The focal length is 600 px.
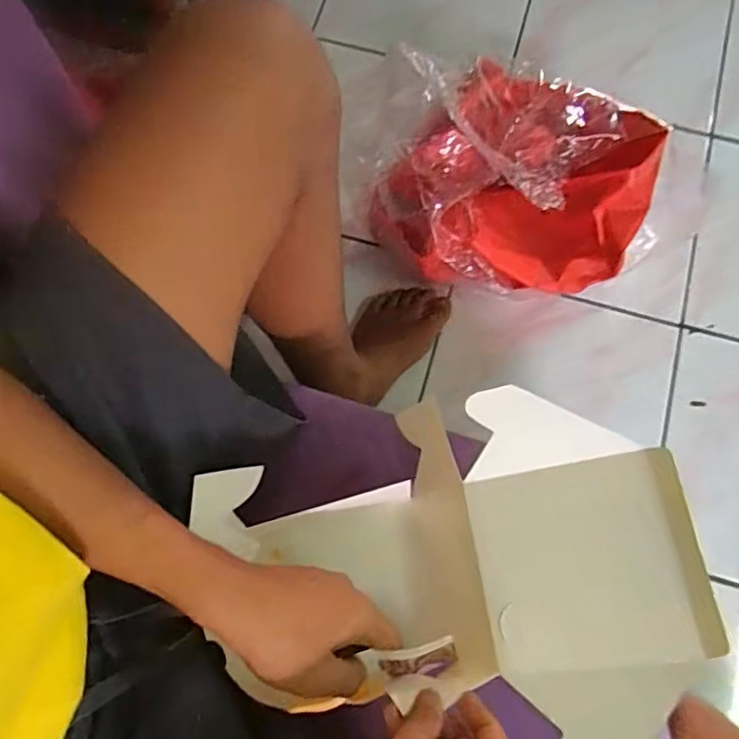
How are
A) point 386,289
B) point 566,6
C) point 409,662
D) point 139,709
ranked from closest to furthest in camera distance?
point 139,709, point 409,662, point 386,289, point 566,6

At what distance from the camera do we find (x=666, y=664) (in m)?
0.342

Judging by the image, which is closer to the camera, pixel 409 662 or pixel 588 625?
pixel 588 625

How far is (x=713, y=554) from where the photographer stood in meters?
0.700

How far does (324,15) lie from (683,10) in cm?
53.7

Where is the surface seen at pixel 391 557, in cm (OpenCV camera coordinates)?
(1.8, 14.7, 47.0)

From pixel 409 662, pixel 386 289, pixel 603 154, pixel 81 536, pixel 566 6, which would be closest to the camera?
pixel 81 536

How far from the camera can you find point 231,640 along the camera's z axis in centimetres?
32.9

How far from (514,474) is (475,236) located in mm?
316

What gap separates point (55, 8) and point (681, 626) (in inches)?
38.28

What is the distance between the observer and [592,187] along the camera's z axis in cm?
67.3

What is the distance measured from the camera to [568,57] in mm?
886

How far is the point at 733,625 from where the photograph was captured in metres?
0.682

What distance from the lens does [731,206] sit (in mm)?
793

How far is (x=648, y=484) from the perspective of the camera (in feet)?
1.198

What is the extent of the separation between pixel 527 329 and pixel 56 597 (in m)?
0.636

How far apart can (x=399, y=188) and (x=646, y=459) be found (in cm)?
45.1

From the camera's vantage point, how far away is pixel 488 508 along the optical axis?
40.2 cm

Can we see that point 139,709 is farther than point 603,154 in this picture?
No

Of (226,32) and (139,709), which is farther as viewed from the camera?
(139,709)

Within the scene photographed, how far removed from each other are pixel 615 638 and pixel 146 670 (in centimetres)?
28.0

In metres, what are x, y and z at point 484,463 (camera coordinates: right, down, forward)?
(0.077, 0.063, 0.401)

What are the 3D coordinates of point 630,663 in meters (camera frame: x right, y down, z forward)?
(0.152, 0.172, 0.349)
